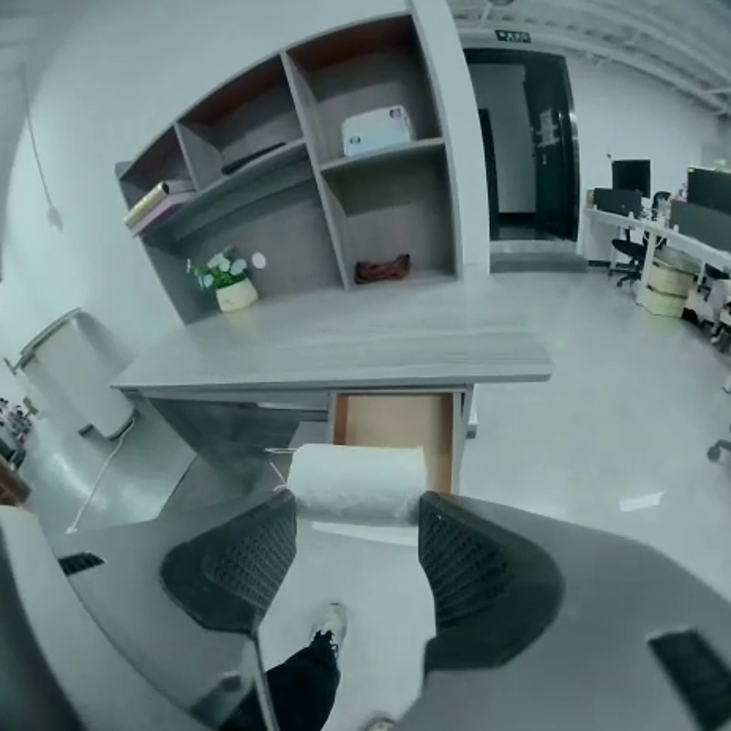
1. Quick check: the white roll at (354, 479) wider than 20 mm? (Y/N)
Y.
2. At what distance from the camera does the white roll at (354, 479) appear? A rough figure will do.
9 cm.
